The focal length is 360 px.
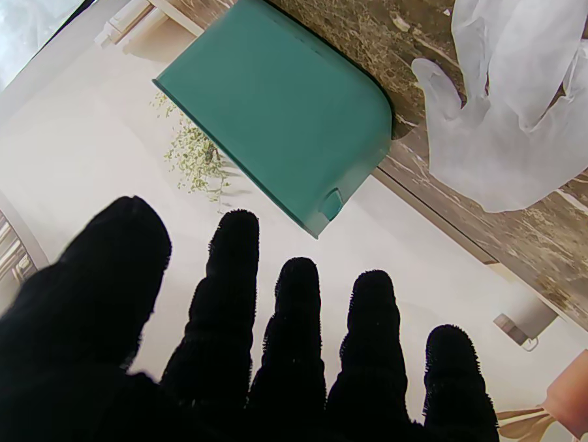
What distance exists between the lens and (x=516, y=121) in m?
0.214

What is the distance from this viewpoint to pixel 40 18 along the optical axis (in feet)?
6.482

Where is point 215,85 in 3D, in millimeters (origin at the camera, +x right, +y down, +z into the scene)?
(-81, -139, 366)

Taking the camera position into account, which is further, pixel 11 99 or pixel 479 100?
pixel 11 99

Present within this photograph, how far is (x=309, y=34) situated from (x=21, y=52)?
2.357 meters

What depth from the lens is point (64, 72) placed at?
3.199 ft

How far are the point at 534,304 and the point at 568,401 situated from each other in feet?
0.431

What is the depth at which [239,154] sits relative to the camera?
0.343 meters

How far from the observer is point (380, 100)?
1.137 feet

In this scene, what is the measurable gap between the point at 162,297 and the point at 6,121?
0.786 m

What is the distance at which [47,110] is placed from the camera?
950 millimetres

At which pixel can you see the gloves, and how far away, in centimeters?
(522,106), 20.1 centimeters

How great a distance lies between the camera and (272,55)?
1.192ft

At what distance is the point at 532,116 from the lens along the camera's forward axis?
0.205 metres

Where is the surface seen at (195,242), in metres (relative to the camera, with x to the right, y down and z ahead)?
(-0.206, 0.044, 0.731)

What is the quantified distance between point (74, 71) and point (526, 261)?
3.721ft

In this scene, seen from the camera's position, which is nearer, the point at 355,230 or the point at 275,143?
the point at 275,143

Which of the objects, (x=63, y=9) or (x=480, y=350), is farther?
(x=63, y=9)
